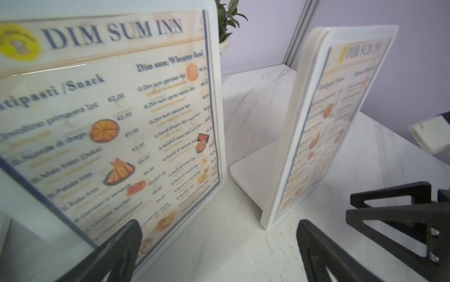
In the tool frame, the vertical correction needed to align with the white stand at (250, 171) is 8.7 cm down.
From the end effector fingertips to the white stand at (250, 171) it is 19.1 cm.
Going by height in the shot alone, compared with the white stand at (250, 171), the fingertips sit lower.
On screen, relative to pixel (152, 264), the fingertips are higher.
